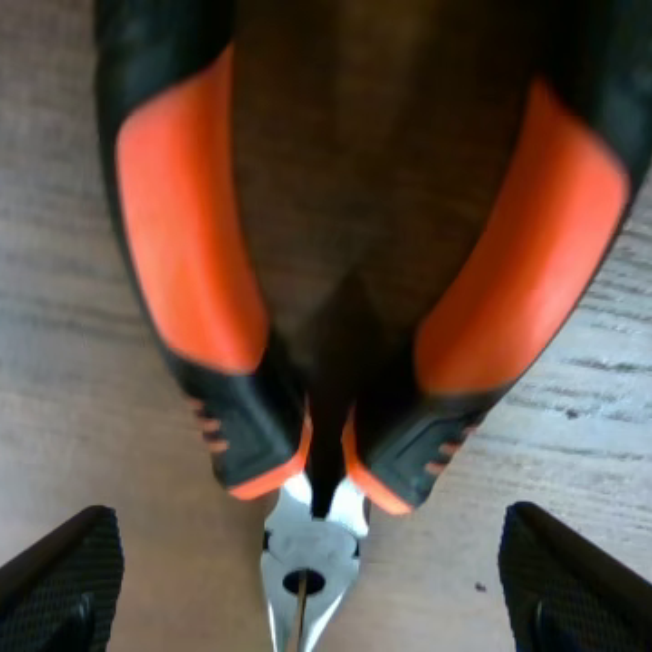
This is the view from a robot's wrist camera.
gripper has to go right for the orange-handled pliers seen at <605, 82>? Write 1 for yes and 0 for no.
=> 1
